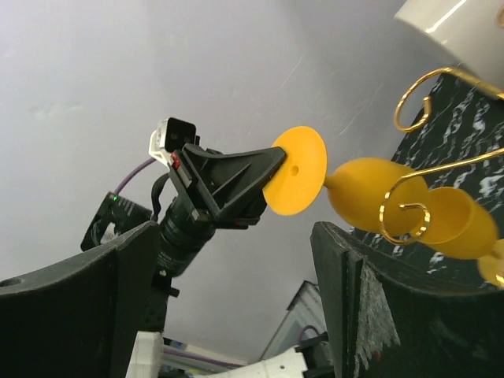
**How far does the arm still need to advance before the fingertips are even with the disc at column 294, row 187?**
8 centimeters.

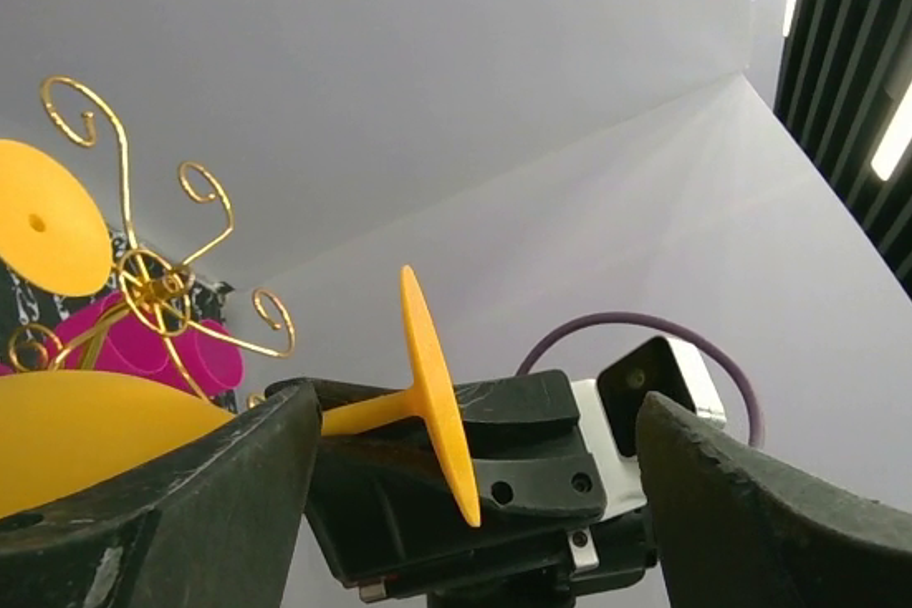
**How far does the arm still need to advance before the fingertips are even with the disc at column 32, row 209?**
14 centimeters.

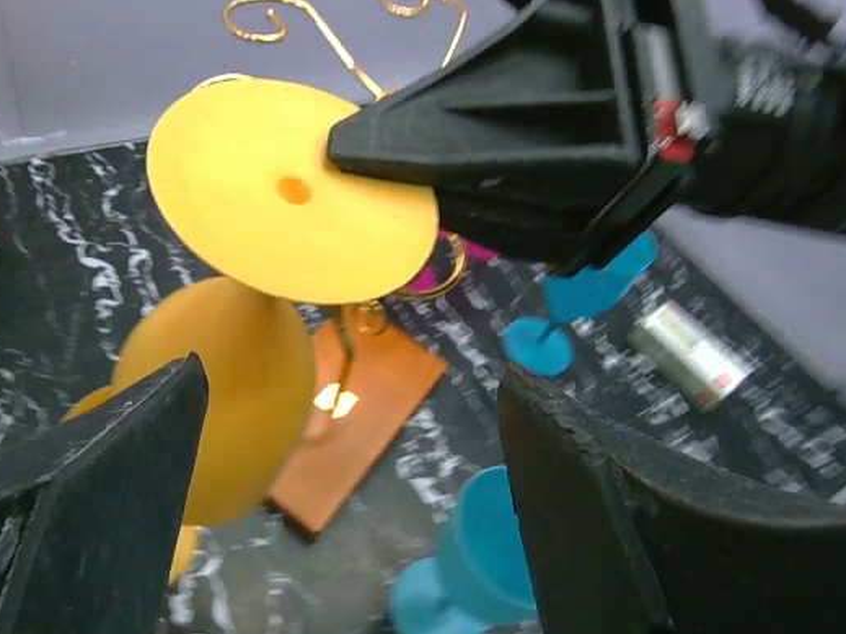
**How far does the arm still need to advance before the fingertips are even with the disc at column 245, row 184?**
4 centimeters.

